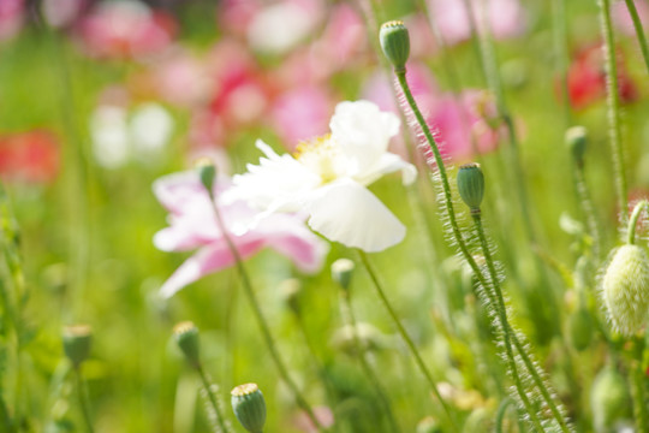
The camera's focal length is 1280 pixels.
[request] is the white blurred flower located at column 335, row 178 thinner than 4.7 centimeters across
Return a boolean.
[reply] False
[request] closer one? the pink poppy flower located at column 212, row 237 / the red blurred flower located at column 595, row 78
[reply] The pink poppy flower is nearer the lens.
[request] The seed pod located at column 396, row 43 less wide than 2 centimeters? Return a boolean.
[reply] True
